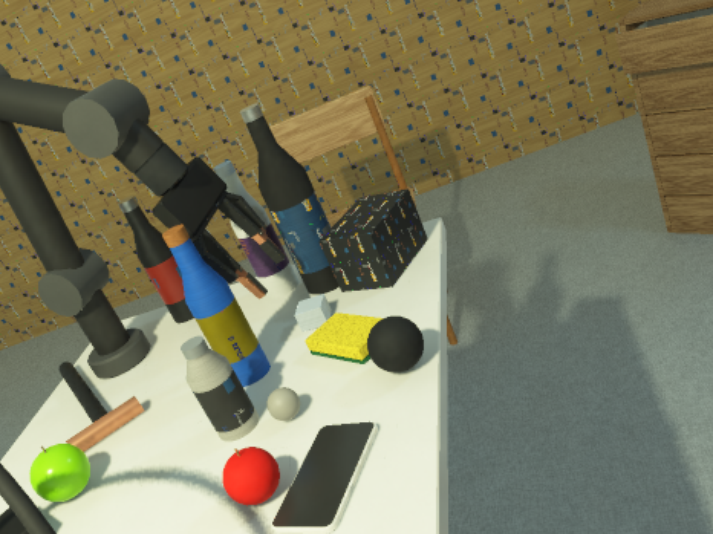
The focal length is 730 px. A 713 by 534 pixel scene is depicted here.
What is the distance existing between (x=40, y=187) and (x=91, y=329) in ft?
0.784

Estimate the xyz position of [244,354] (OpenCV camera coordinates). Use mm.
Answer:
(-150, 116, 966)

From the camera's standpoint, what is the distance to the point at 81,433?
3.241 feet

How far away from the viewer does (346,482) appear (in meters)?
0.719

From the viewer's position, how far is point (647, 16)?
2294 millimetres

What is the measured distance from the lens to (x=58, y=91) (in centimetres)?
94.6

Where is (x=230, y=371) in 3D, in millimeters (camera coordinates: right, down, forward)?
(-150, 124, 862)

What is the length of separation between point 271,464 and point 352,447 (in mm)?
87

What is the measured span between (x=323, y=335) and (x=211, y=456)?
216 mm

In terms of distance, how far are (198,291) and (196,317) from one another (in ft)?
0.132

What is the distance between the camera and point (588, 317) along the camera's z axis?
2388mm

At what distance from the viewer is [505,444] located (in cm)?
200.9

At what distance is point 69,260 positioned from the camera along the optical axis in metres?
1.117

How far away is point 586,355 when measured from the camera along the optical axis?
7.281ft

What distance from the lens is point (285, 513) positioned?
71.2 centimetres

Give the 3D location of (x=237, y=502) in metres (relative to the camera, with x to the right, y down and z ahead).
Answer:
(-0.122, 0.242, 0.740)

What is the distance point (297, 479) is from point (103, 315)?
1.822ft

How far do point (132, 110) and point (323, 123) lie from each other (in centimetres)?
172.0
